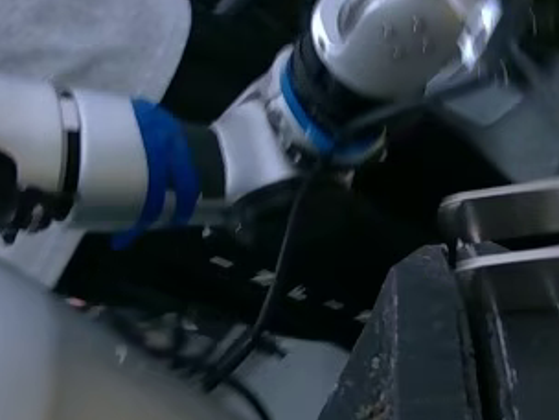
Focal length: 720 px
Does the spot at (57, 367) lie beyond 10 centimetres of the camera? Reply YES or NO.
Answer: YES
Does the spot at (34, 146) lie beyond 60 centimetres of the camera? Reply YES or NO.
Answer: NO
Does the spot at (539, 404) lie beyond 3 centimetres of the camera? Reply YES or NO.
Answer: YES
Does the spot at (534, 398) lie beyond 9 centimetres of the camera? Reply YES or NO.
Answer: NO
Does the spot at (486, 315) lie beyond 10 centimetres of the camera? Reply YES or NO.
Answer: NO
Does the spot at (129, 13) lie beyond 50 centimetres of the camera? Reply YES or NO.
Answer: YES
